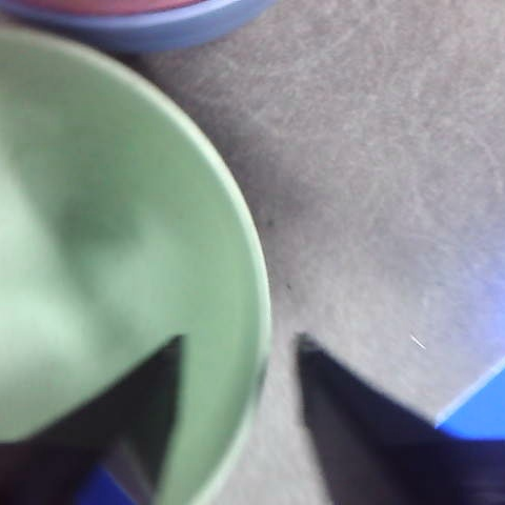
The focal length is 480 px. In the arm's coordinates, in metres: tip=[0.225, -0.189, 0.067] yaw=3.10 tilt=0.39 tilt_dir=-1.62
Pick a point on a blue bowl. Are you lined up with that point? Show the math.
Blue bowl: at (203, 21)
Where the gripper would land: (240, 349)
Offset right in the image ≈ -0.010 m
Offset up in the image ≈ 0.090 m
Image right, in the arm's axes = (cos(yaw), sin(yaw)) = (cos(3.10), sin(3.10)) = (-0.999, 0.042)
Image up, in the arm's axes = (-sin(yaw), cos(yaw)) = (-0.042, -0.999)
Move = offset right · image right + offset up · image up = -0.010 · (-0.999, 0.042) + 0.090 · (-0.042, -0.999) = (0.006, -0.090) m
New position = tip + move = (0.225, -0.189) + (0.006, -0.090) = (0.231, -0.279) m
Length of the move = √(0.006² + (-0.090)²) = 0.090 m
Lined up (within 0.02 m)? 0.090 ≥ 0.02, so no
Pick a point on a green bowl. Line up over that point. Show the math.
Green bowl: at (77, 230)
Where the gripper would land: (240, 349)
Offset right in the image ≈ -0.063 m
Offset up in the image ≈ 0.037 m
Image right, in the arm's axes = (cos(yaw), sin(yaw)) = (cos(3.10), sin(3.10)) = (-0.999, 0.042)
Image up, in the arm's axes = (-sin(yaw), cos(yaw)) = (-0.042, -0.999)
Move = offset right · image right + offset up · image up = -0.063 · (-0.999, 0.042) + 0.037 · (-0.042, -0.999) = (0.061, -0.040) m
New position = tip + move = (0.225, -0.189) + (0.061, -0.040) = (0.286, -0.229) m
Length of the move = √(0.061² + (-0.040)²) = 0.073 m
Lined up to begin with (within 0.02 m)? 0.073 ≥ 0.02, so no
